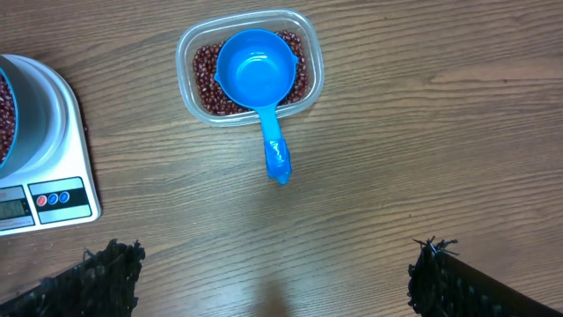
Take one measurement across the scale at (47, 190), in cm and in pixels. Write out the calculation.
Real span ≈ 20.3 cm
Edge pixels: (50, 69), (50, 227)
Span in the image = 227 - 69 = 158 px
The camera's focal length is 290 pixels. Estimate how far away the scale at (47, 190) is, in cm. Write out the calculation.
Distance from the camera = focal length * real span / span in the image = 290 * 20.3 / 158 = 37.3 cm
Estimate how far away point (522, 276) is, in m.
0.420
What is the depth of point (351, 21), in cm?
38.7
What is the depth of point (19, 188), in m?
0.360
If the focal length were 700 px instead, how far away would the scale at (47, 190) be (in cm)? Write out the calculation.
Distance from the camera = focal length * real span / span in the image = 700 * 20.3 / 158 = 89.9 cm
